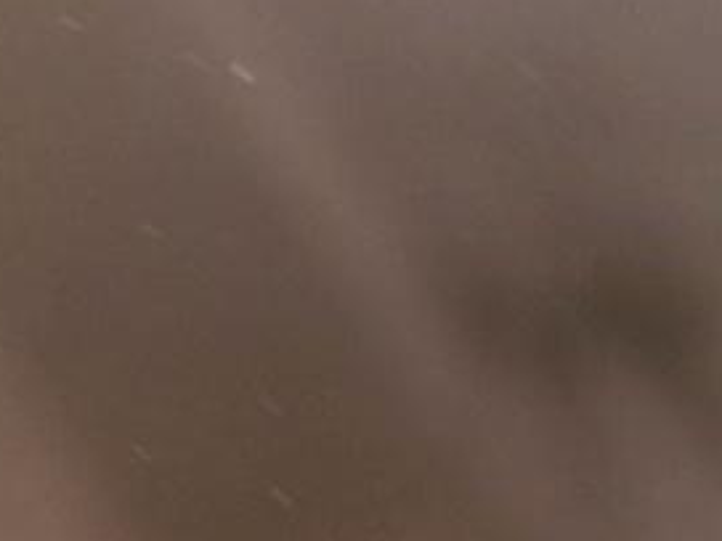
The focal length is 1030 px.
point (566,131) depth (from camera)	29.2 centimetres
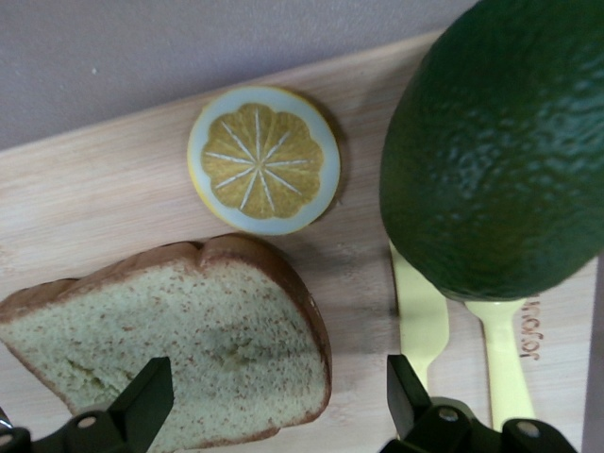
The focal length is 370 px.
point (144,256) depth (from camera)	16.2 centimetres
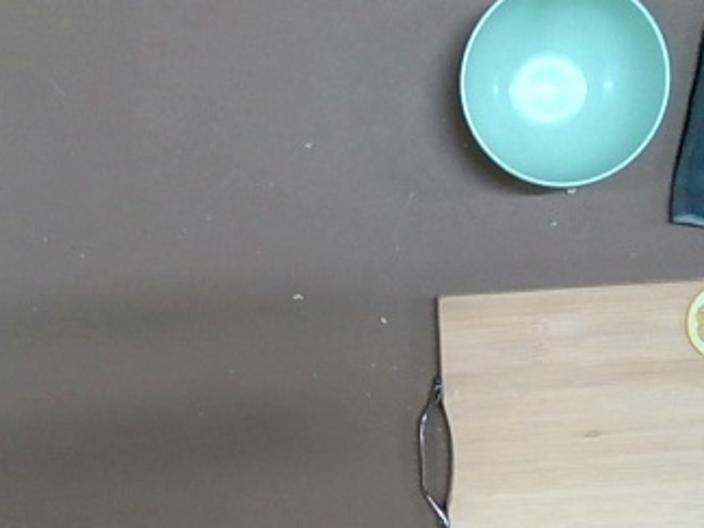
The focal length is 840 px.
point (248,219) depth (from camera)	60.4 centimetres
